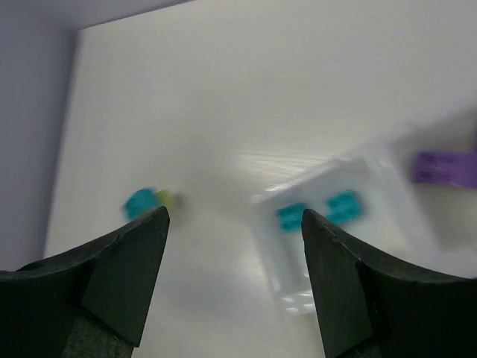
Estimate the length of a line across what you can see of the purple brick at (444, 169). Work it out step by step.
Physical span ≈ 3.0 cm
Edge pixels: (444, 185), (446, 152)
Span in pixels = √((446 - 444)² + (185 - 152)²) = 33 px
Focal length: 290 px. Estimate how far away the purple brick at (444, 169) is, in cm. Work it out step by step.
Distance from the camera = focal length × physical span / span in pixels = 290 × 3.0 / 33 = 26.4 cm
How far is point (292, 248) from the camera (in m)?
0.372
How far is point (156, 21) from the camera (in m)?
0.560
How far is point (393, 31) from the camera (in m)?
0.326
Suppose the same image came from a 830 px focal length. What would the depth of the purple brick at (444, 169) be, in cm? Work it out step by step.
Distance from the camera = focal length × physical span / span in pixels = 830 × 3.0 / 33 = 75.5 cm
